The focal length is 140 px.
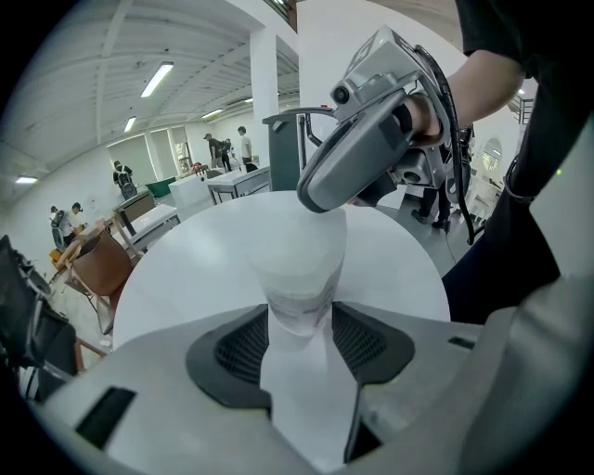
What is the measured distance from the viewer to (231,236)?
9.96 inches

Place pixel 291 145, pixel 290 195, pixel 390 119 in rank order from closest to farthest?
pixel 390 119
pixel 290 195
pixel 291 145

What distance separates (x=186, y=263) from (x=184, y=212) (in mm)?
3374

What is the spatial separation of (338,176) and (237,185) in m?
1.464

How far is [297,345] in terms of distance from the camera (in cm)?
9.9

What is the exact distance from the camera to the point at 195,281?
166 millimetres

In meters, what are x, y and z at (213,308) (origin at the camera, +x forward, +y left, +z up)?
(0.135, 0.096, -0.084)

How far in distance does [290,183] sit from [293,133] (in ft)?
1.464

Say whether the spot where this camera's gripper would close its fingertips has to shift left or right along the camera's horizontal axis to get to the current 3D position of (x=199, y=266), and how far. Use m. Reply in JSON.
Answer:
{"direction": "left", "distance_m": 0.163}

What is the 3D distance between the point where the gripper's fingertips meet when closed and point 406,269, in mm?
143

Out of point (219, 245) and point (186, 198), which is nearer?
point (219, 245)

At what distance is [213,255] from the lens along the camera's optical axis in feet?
0.693

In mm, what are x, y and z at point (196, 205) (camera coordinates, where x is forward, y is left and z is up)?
(2814, 2376, 692)

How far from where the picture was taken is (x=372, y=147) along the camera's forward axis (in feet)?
0.232

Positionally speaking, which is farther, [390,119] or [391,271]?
[391,271]

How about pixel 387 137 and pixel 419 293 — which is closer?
pixel 387 137

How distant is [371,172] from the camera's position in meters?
0.077

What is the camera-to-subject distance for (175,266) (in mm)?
185

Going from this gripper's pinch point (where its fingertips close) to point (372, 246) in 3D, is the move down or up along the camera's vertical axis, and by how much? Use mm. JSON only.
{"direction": "up", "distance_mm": 36}

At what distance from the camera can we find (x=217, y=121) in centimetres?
376.7

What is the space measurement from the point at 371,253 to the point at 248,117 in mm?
5508

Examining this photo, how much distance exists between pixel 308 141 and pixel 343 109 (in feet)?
3.663

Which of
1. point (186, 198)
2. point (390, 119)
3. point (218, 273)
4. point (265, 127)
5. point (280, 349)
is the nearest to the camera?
point (390, 119)

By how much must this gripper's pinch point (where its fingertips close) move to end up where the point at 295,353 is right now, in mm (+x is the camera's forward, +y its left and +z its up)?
(-16, 10, -44)

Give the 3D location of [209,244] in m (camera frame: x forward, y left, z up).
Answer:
(0.234, 0.164, -0.017)

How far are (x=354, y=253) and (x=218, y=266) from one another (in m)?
0.201

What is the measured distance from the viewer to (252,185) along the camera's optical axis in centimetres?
150.1
